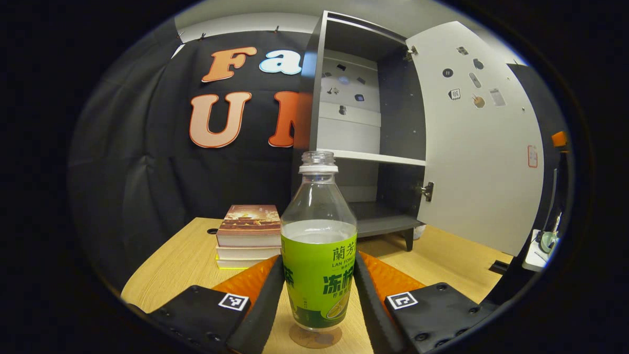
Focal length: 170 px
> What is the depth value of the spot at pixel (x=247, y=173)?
Estimated at 72.4 cm.
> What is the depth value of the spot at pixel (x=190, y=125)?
Estimated at 64.3 cm.
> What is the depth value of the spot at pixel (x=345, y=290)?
Estimated at 10.4 cm.
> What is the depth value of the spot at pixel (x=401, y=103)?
Estimated at 52.0 cm.
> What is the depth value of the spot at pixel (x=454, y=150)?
Estimated at 30.4 cm.
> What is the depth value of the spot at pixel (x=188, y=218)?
Estimated at 72.8 cm.
